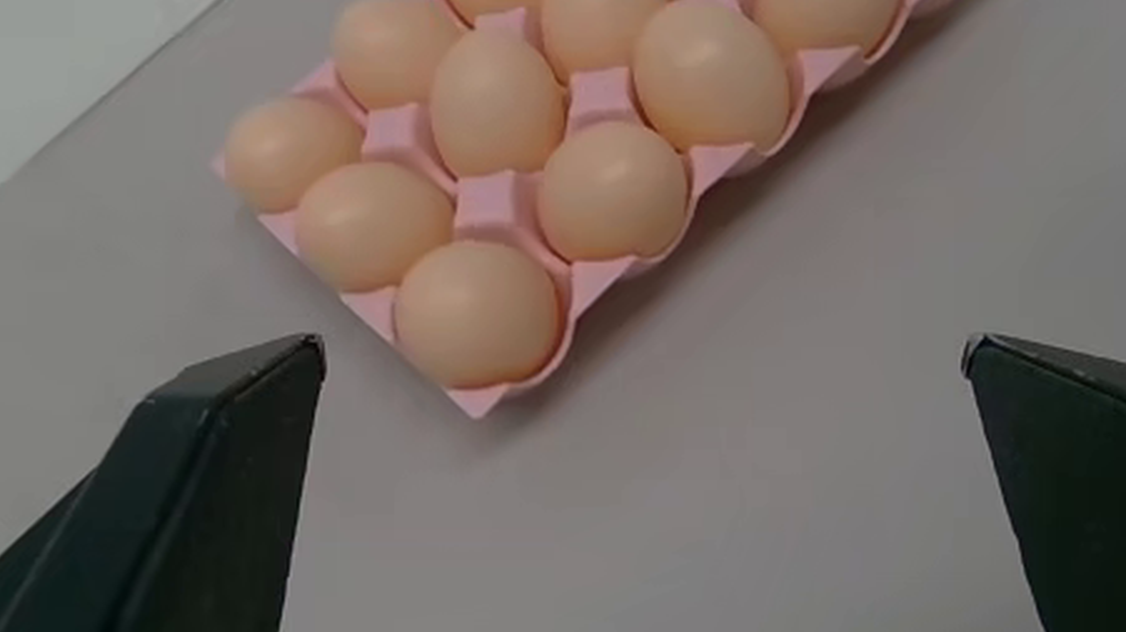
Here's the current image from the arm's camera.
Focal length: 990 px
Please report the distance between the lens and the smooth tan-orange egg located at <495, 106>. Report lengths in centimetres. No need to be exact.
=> 27 cm or so.
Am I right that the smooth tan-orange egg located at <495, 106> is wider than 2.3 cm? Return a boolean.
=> True
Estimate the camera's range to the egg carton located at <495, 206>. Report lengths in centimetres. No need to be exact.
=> 27 cm.
